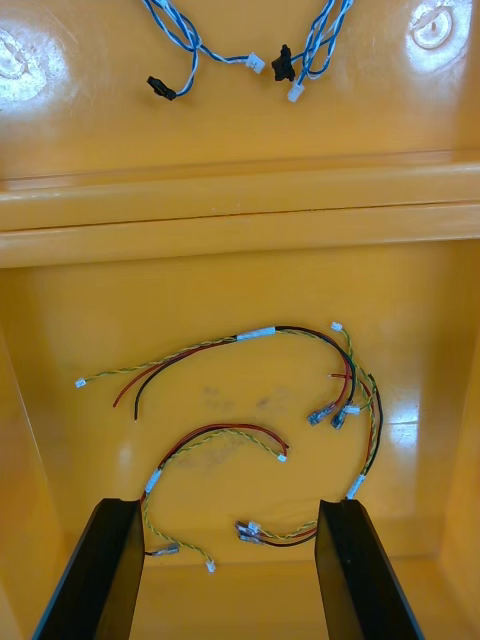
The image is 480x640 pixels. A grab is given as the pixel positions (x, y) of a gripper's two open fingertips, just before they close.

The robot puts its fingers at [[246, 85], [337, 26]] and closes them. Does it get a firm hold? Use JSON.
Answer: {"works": true}

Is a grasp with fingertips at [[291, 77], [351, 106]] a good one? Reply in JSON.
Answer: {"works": false, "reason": "finger_hits_object"}

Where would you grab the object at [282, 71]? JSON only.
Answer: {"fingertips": [[257, 39], [326, 92]]}

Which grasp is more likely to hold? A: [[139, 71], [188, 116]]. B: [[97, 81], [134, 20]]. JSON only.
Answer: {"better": "A", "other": "misses"}

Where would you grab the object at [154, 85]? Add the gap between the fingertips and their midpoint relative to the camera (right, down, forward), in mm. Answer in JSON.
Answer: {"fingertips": [[149, 118], [180, 67]], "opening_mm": 28, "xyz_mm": [-33, -112, 194]}

